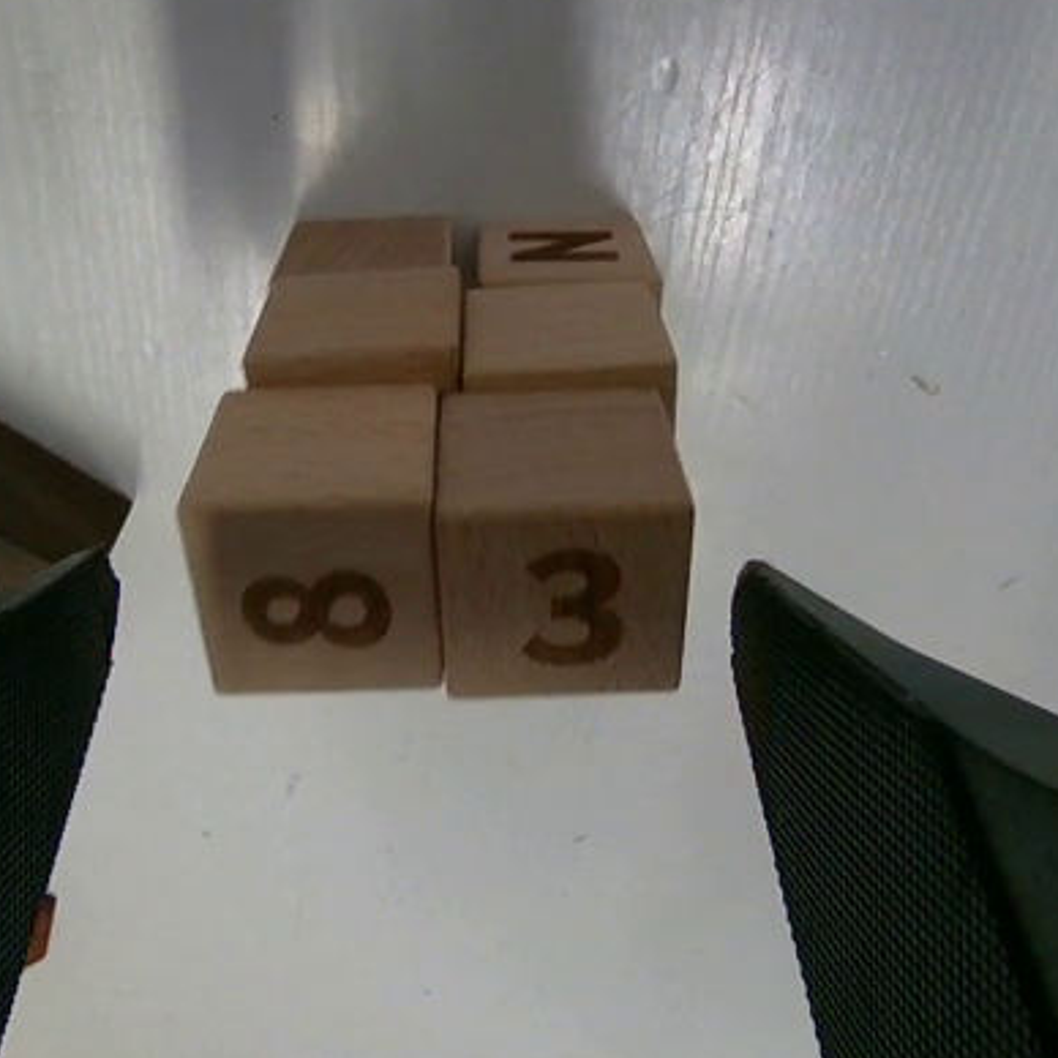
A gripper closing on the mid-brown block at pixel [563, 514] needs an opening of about 3 cm.
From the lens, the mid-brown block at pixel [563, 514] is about 12 cm away.
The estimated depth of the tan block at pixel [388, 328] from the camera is 15 cm.
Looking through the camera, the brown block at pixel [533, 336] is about 15 cm away.
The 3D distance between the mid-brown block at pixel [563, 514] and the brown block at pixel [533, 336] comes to 4 cm.
